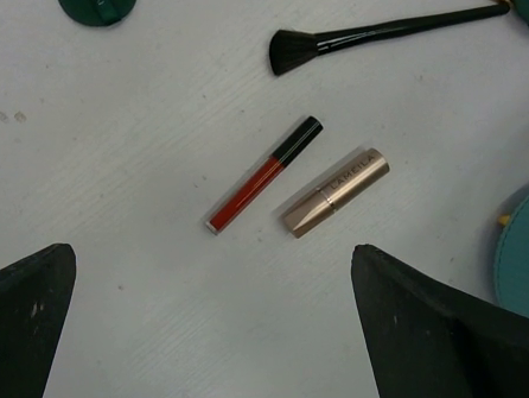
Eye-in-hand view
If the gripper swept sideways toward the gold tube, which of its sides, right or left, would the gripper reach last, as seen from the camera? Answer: right
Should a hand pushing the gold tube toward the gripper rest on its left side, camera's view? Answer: no
